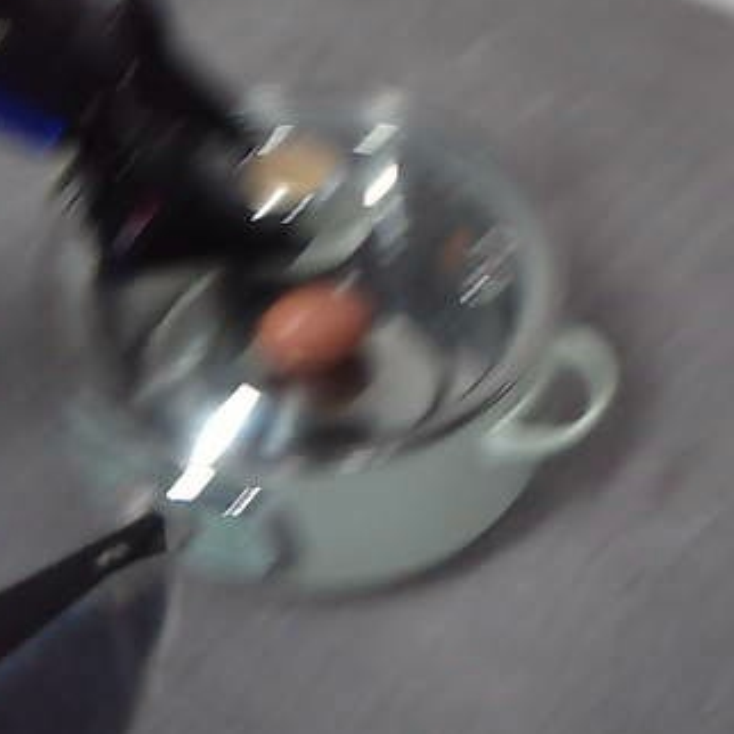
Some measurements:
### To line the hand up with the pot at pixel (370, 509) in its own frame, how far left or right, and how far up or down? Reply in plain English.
The gripper should go 55mm to the left and 155mm down.

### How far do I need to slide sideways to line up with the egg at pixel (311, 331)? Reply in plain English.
About 95mm to the left.

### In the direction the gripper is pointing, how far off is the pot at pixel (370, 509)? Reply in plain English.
The pot at pixel (370, 509) is 272mm ahead.

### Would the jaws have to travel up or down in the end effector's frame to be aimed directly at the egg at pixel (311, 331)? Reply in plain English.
Go down.

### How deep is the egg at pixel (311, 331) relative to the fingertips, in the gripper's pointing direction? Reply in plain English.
376mm or so.

